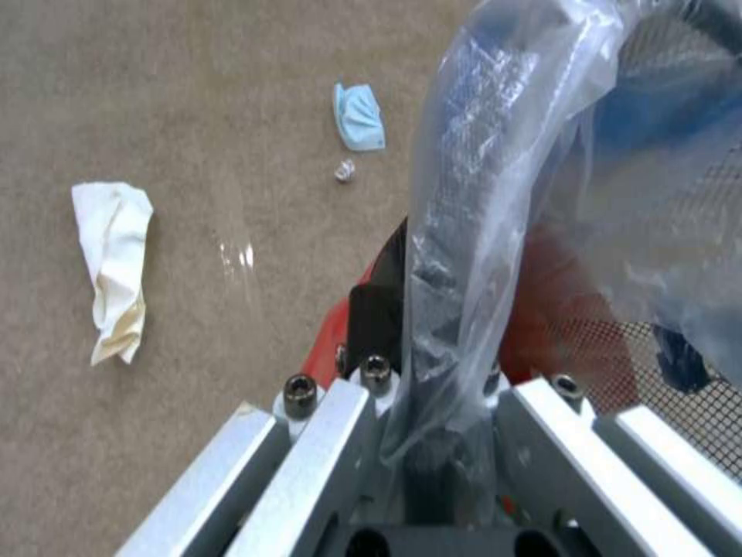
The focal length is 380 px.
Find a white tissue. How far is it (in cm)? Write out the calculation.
Pixel: (112, 210)
Edge pixels: (110, 182), (130, 360)
Apparent span = sqrt((130 - 110)**2 + (360 - 182)**2) = 179 px
Actual span ~ 20.9 cm
Distance from the camera = focal length * actual span / apparent span = 380 * 20.9 / 179 = 44.4 cm
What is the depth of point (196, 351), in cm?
46.1
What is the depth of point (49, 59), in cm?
65.3
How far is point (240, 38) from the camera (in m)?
0.743
